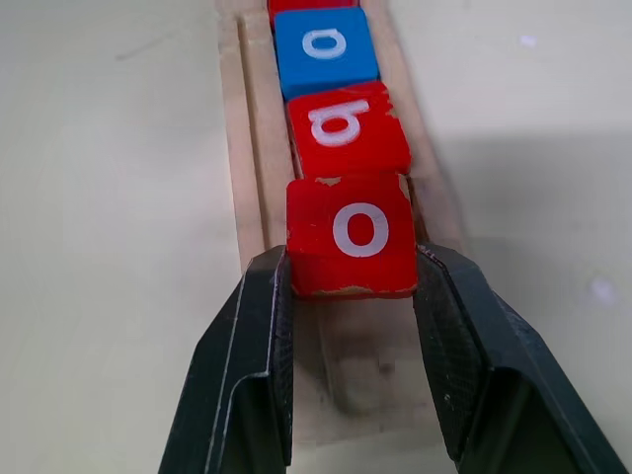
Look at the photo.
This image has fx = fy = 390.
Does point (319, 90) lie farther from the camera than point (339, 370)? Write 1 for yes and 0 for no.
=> 1
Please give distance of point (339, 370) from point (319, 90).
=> About 8.4 cm.
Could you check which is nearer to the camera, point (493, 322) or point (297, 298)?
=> I'd say point (493, 322).
